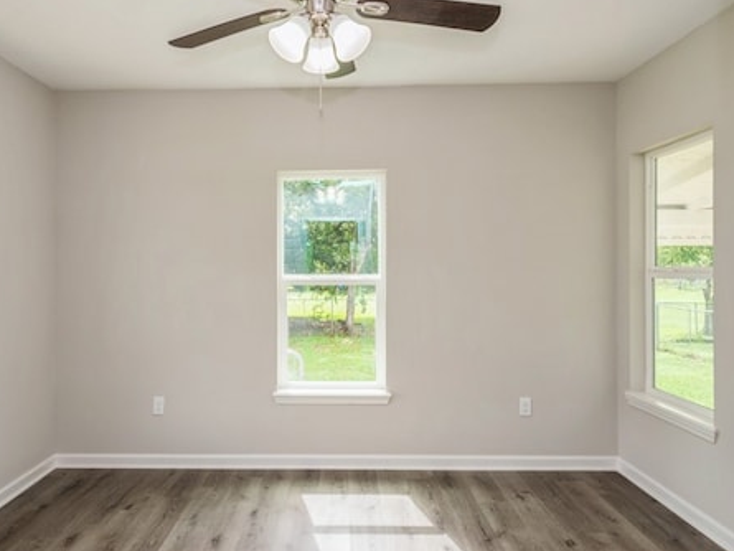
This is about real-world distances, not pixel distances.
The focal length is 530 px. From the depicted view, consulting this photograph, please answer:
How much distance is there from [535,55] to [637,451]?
2.51 metres

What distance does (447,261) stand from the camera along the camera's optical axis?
144 inches

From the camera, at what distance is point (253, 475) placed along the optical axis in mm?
3452

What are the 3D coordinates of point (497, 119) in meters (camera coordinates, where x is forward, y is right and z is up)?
(3.65, 0.87, 1.06)

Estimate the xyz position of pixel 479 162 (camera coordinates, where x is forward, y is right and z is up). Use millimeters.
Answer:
(3654, 745, 767)

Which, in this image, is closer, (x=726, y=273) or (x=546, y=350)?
(x=726, y=273)

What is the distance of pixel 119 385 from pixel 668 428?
3413 mm

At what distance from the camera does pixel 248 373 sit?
3591mm

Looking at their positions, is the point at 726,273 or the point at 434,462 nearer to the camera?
the point at 726,273

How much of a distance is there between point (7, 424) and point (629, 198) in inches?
160

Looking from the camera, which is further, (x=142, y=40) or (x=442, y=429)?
(x=442, y=429)

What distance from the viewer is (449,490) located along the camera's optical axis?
3.33 metres

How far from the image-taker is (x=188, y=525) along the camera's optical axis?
2.78m

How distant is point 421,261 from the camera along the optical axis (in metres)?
3.65

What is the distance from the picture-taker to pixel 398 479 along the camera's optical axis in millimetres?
3485

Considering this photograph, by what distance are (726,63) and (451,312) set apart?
6.47 feet

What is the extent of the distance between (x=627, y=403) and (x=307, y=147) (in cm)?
267

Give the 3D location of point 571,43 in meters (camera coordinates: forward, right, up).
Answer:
(2.99, 1.11, 1.27)

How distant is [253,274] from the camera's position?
11.7 feet

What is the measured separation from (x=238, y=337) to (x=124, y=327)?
0.79 metres

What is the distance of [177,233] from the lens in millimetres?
3534
